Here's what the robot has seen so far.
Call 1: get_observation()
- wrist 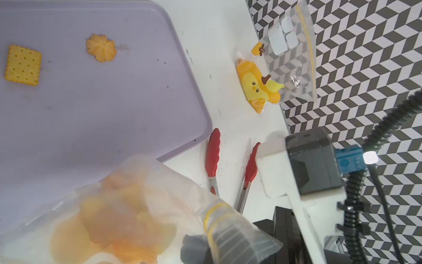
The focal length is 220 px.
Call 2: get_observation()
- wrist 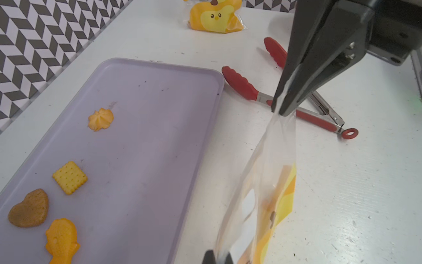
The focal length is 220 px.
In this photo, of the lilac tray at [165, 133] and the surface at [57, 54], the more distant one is the surface at [57, 54].
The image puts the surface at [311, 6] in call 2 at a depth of 5.8 in.
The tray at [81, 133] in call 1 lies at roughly 12.9 in from the camera.
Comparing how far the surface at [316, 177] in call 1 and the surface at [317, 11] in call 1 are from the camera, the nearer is the surface at [316, 177] in call 1.
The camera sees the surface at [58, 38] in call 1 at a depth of 13.1 in.
